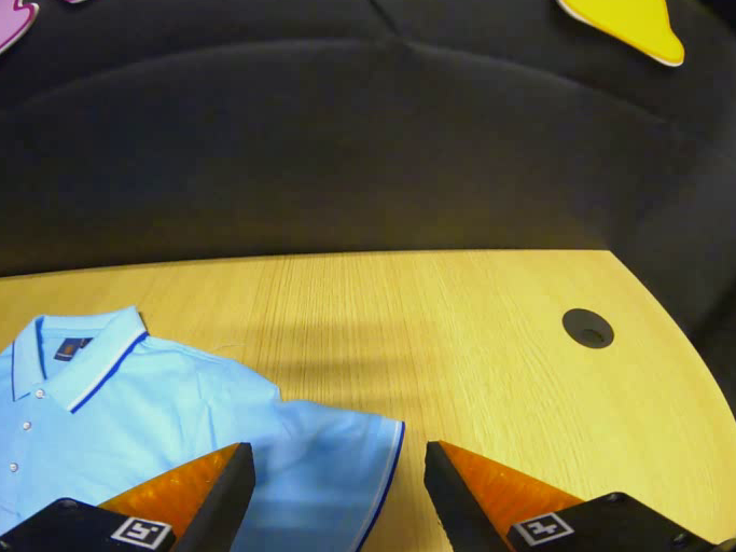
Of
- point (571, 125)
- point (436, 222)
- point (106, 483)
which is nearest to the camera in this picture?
point (106, 483)

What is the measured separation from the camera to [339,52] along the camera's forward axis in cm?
18.9

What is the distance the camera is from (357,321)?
0.28m

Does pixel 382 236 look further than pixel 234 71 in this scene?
Yes

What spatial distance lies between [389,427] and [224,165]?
0.25 meters

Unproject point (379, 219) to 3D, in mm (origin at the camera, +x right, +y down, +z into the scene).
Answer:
(12, -60, 320)

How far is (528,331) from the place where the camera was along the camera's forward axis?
0.861ft

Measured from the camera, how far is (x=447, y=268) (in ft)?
1.10

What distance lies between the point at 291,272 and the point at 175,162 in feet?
0.54

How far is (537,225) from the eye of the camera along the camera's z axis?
333mm

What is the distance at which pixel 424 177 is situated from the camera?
28.2cm

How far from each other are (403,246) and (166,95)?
27.1cm

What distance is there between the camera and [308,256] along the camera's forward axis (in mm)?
357

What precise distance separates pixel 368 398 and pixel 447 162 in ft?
0.71

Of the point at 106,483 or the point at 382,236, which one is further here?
the point at 382,236

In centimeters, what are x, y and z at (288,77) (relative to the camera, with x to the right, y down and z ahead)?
(-5.1, -15.8, 19.9)

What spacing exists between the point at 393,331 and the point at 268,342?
3.94 inches

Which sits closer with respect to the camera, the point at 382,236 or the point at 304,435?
the point at 304,435

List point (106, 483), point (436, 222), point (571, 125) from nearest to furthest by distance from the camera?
point (106, 483), point (571, 125), point (436, 222)

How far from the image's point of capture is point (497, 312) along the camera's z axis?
0.929ft

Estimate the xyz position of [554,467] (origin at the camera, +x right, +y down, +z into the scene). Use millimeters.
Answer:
(121, 131, 162)

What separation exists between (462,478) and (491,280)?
244 mm

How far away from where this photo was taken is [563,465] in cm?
16.2
